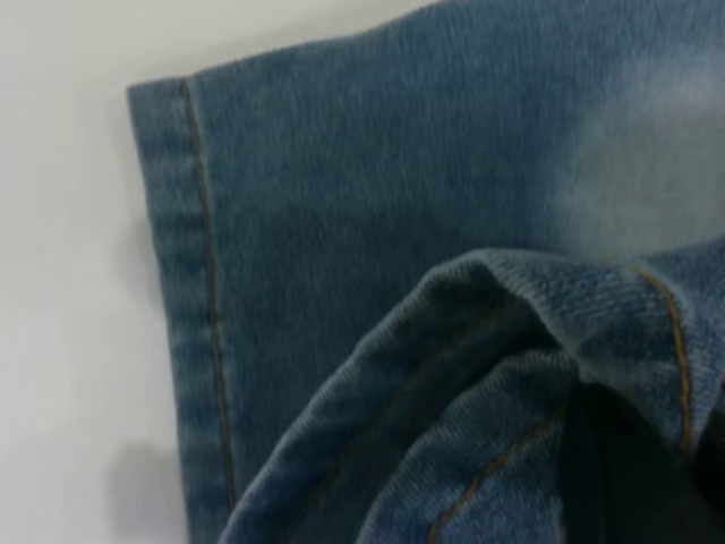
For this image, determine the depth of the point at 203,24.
Estimated at 20.9 centimetres.

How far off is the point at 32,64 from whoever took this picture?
It's roughly 19.9 centimetres from the lens.

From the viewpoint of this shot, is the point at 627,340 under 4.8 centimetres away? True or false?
False.

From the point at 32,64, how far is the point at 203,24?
I'd say 4.9 centimetres.

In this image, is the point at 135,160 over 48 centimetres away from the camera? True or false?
False.

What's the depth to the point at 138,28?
20.5 centimetres, roughly.

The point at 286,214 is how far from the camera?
Approximately 19.5 centimetres.

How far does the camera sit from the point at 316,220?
19.5 centimetres, roughly.

